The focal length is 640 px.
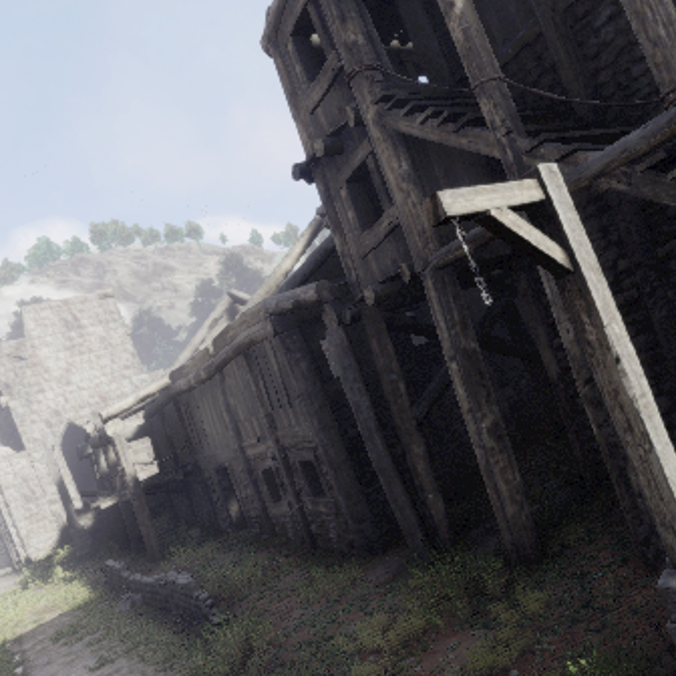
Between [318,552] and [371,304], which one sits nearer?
[371,304]

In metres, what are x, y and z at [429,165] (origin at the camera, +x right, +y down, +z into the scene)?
(1.59, -2.83, 10.71)

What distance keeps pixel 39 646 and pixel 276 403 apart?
797 centimetres

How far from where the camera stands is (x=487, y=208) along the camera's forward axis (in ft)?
15.5

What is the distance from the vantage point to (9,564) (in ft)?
101

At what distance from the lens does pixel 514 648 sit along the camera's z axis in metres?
7.18

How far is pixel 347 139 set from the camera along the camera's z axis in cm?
1159

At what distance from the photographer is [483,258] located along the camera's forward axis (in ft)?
34.8

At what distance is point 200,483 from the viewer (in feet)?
75.6

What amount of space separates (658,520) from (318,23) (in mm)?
9810

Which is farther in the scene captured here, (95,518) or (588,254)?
(95,518)

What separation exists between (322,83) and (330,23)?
1114 millimetres

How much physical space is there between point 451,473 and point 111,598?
10.3 metres

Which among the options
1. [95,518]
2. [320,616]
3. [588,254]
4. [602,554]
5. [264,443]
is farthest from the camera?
[95,518]

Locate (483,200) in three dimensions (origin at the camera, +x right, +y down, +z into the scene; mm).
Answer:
(1111, -1017, 4725)

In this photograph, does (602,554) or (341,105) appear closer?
(602,554)

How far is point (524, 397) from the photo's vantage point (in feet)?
55.1

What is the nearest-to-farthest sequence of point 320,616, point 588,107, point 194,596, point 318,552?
point 588,107 → point 320,616 → point 194,596 → point 318,552

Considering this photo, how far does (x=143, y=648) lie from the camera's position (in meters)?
12.4

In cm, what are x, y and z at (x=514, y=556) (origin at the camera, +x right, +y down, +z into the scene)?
(283, 348, 974)

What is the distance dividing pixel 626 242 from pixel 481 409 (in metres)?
3.40

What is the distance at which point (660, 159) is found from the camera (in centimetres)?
655

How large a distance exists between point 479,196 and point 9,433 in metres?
33.6
